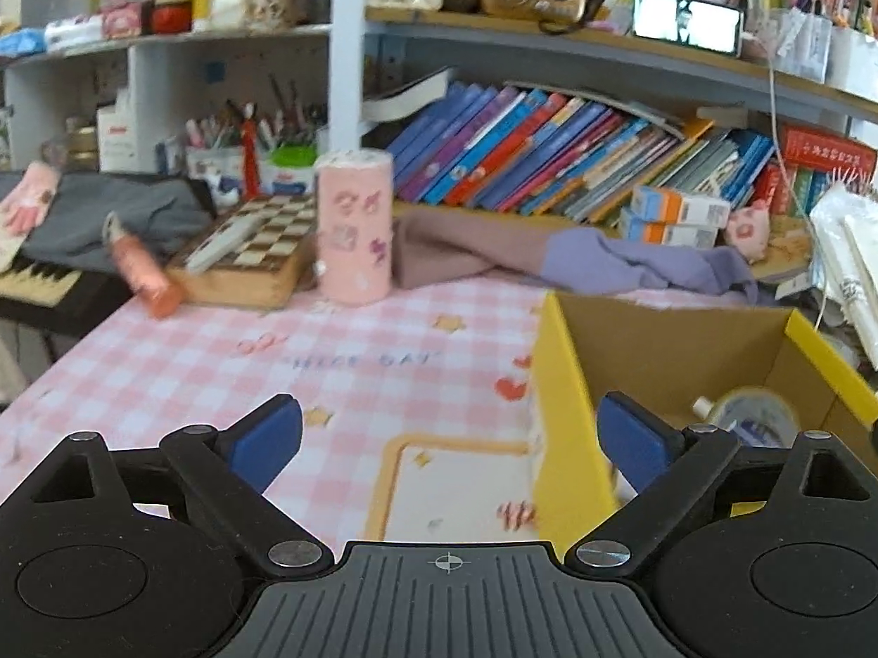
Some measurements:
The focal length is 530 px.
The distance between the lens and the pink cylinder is twenty inches.
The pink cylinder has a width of three inches.
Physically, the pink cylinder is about seven inches in length.
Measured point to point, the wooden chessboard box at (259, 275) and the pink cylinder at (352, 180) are six inches apart.
